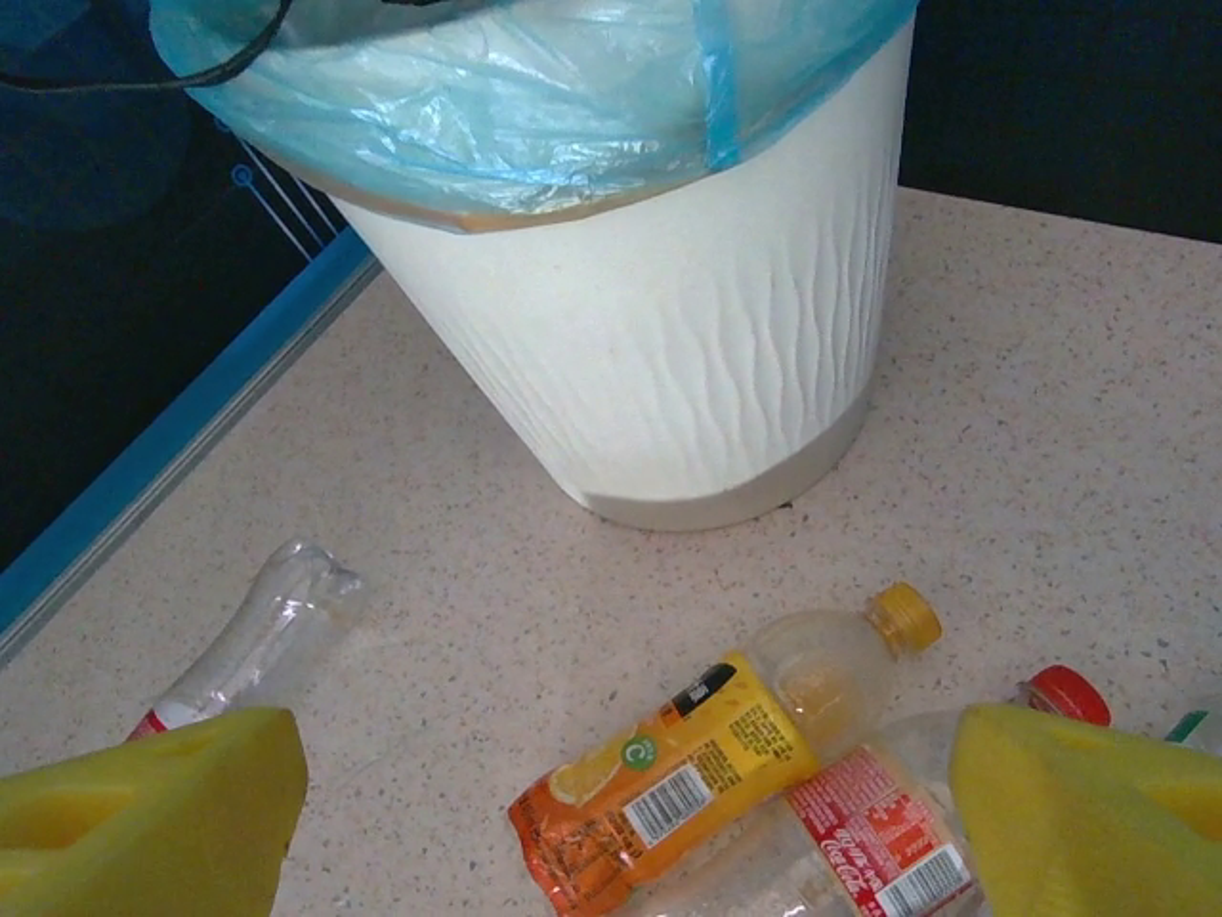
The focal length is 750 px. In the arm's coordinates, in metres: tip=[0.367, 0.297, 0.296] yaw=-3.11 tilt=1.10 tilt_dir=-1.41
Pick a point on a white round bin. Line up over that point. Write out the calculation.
White round bin: at (669, 363)
Spot straight below the gripper: below the image
Gap right in the image ≈ -0.011 m
Gap up in the image ≈ 0.175 m
Image right, in the arm's axes = (cos(yaw), sin(yaw)) = (cos(-3.11), sin(-3.11)) = (-1.000, -0.032)
Image up, in the arm's axes = (-sin(yaw), cos(yaw)) = (0.032, -1.000)
Move = gap right * image right + gap up * image up = -0.011 * (-1.000, -0.032) + 0.175 * (0.032, -1.000) = (0.017, -0.175) m
Goal = tip + move = (0.367, 0.297) + (0.017, -0.175) = (0.384, 0.122) m
Length of the move = sqrt(0.017^2 + (-0.175)^2) = 0.176 m
Already lined up (within 0.02 m)? 0.176 >= 0.02, so no
